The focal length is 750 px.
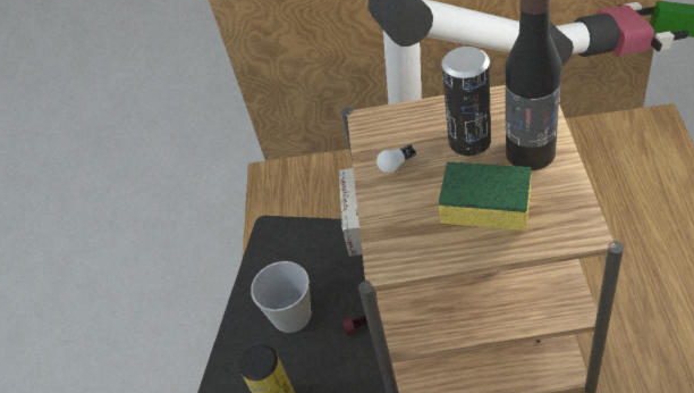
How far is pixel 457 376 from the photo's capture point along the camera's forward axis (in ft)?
3.548

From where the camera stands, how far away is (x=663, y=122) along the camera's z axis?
1350 mm

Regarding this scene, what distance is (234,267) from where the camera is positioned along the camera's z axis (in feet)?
8.056

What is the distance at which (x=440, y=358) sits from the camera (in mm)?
1105

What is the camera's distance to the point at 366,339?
3.804 ft

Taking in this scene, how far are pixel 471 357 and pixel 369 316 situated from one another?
1.029 feet

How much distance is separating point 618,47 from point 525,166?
466mm

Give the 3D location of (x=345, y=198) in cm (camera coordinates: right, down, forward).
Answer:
(-0.3, 0.3, 125.5)

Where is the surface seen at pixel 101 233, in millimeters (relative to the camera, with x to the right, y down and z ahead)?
(-853, 128, 2648)

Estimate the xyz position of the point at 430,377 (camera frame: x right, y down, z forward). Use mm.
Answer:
(121, 263, 1088)

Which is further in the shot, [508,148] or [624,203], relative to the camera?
[624,203]

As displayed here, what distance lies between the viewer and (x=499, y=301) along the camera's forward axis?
963mm

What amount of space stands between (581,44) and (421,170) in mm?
465

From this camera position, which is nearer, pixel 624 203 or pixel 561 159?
pixel 561 159

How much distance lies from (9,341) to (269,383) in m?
1.707

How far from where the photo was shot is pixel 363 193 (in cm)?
90.4

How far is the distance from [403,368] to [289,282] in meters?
0.230

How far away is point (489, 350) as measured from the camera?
110.0 cm

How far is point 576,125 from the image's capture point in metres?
1.379

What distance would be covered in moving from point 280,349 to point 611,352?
49.7 centimetres
